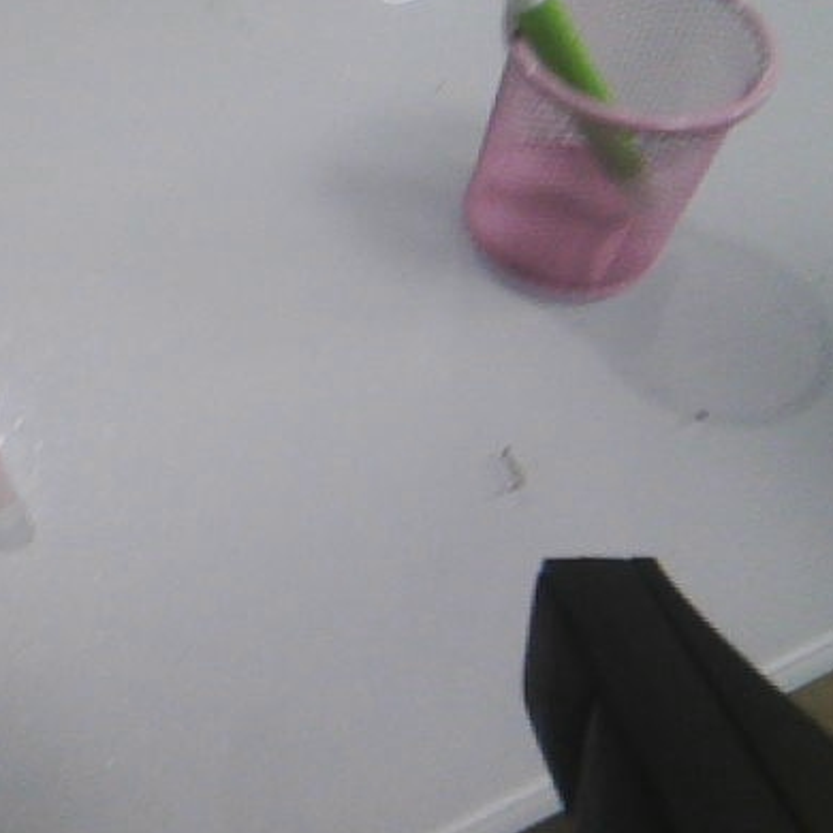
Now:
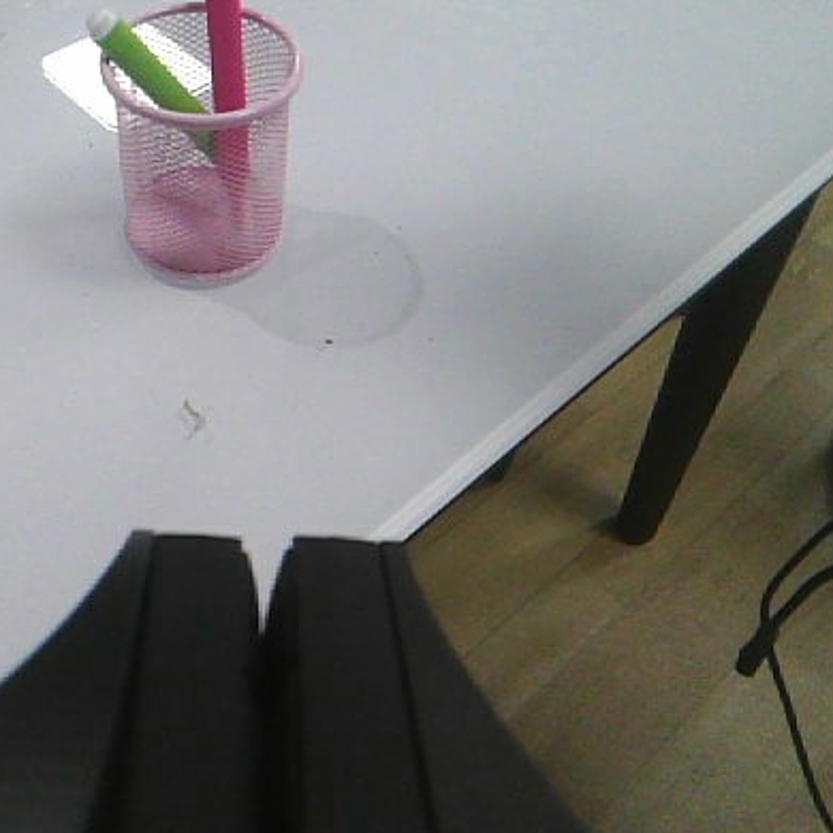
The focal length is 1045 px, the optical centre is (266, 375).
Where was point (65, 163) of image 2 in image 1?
[407, 102]
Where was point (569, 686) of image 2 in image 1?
hidden
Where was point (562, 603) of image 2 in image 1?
hidden
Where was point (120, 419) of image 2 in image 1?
[423, 451]
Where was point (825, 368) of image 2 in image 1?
out of view
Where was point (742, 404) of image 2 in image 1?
out of view
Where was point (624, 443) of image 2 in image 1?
out of view
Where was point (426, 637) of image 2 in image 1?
on the gripper
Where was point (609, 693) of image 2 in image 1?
hidden
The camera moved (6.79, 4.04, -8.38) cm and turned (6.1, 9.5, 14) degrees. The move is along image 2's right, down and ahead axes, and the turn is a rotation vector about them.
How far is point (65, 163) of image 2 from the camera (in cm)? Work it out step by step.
Same point in image 1: (407, 102)
Lens distortion: small
Corrected for the turn = (407, 102) rotated by (-6.1, -9.5, -14) degrees = (178, 214)
Shift in x = 178 - 65 = 113 px
Pixels from centre = 178 - 266 = -88 px
Depth = (focal length * move right - pixels from centre * move ahead) / shift = (1045 * 6.79 - (-88) * (-8.38)) / 113 = (7095.55 - 737.44) / 113 = 6358.11 / 113 = 56.3 cm
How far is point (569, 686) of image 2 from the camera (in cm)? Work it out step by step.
Same point in image 1: hidden, so can't triangulate
Depth: about 118.9 cm
